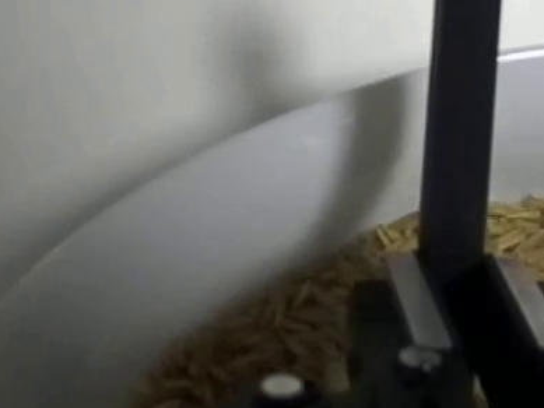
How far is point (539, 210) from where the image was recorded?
21.2 cm

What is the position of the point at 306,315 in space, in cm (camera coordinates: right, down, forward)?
(0.8, 2.4, 21.8)

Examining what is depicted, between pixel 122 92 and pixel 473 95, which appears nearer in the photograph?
pixel 473 95

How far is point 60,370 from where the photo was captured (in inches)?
8.33

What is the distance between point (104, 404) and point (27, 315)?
0.025 metres

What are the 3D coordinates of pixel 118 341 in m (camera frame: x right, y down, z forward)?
(-0.032, 0.029, 0.213)

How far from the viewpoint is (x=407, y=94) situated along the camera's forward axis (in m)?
0.210

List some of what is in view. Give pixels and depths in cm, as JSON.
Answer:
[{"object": "dark spoon", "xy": [462, 60], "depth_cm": 15.4}]

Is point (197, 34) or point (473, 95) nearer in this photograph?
point (473, 95)

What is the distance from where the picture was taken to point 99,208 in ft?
0.723

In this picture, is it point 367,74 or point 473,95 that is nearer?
point 473,95

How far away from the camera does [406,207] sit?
0.716ft

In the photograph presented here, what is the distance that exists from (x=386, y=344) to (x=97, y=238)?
0.086m

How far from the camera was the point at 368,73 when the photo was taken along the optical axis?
0.223 metres

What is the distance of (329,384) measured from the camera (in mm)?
217

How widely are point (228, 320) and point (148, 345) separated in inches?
0.69

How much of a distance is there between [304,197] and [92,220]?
1.82 inches

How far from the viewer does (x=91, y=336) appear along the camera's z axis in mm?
212
